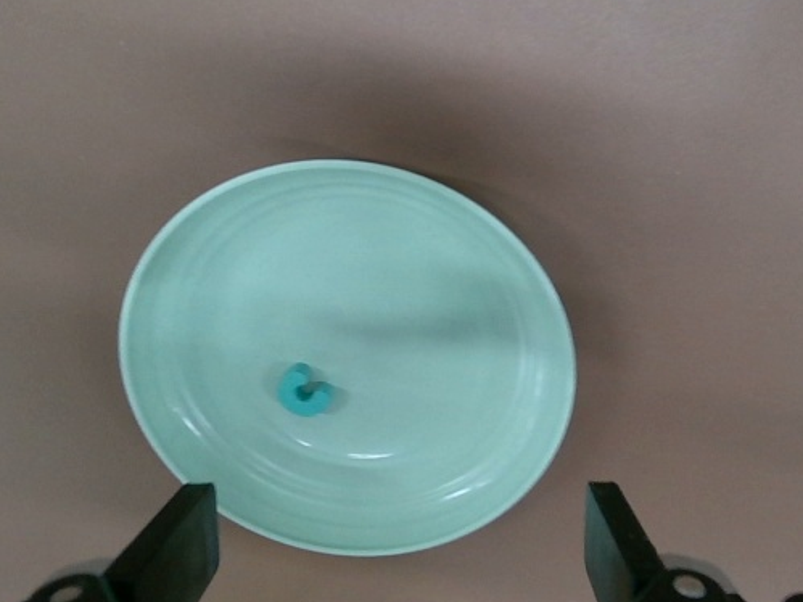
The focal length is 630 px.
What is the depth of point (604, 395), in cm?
29.8
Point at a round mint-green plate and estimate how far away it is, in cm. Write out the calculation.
Pixel: (364, 272)
Opposite edges: (121, 358), (573, 358)
Size in pixels = 573 - 121 = 452 px
True size: about 19.4 cm
Depth = focal length * true size / size in pixels = 630 * 19.4 / 452 = 27.0 cm
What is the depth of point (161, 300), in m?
0.269
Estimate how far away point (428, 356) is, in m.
0.288
